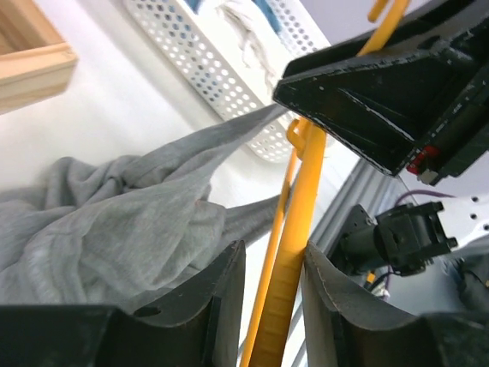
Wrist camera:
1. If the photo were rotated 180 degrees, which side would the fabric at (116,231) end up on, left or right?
Right.
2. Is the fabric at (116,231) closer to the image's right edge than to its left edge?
No.
